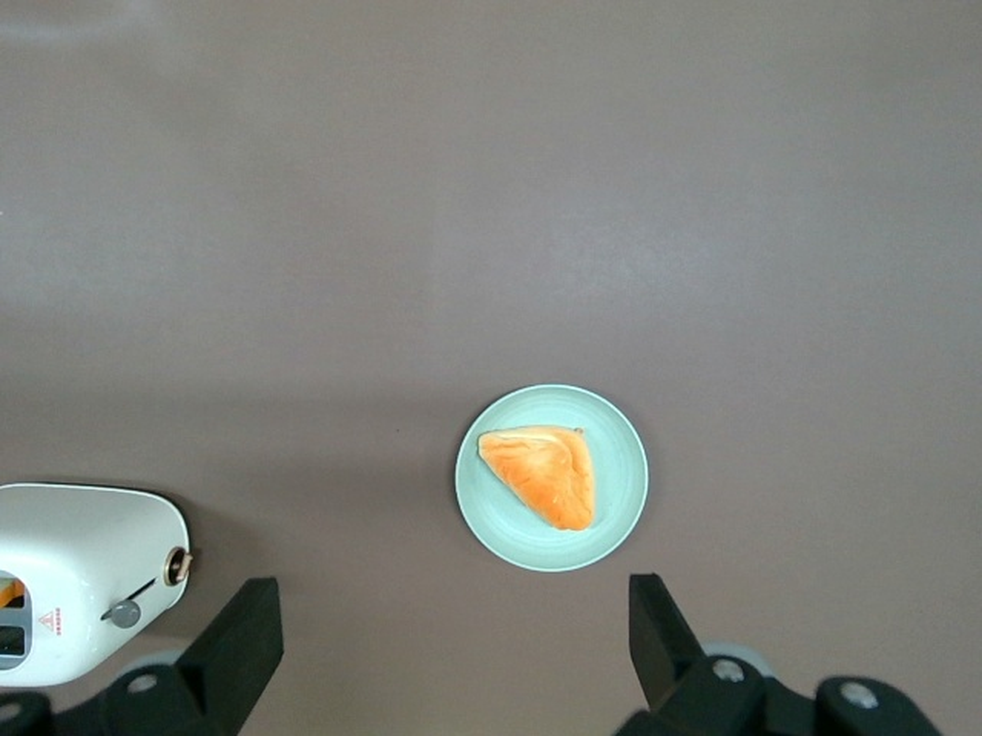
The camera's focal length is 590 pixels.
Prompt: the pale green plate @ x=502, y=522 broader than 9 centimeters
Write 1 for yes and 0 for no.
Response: 1

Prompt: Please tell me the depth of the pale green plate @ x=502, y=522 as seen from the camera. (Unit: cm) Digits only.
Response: 63.3

